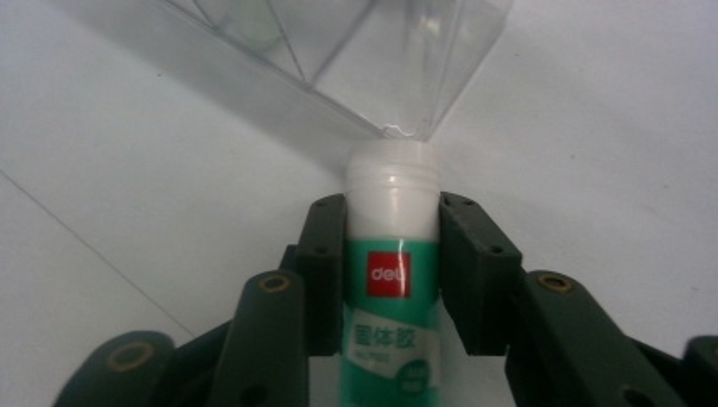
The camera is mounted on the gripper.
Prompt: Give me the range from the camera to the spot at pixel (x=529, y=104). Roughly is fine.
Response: roughly 12 cm

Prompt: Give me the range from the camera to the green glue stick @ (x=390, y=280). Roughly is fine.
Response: roughly 8 cm

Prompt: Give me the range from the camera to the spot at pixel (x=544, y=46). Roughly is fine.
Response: roughly 12 cm

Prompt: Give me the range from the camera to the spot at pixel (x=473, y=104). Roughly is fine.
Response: roughly 12 cm

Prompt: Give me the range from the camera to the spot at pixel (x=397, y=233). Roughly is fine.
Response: roughly 8 cm

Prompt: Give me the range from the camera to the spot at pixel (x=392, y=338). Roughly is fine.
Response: roughly 7 cm

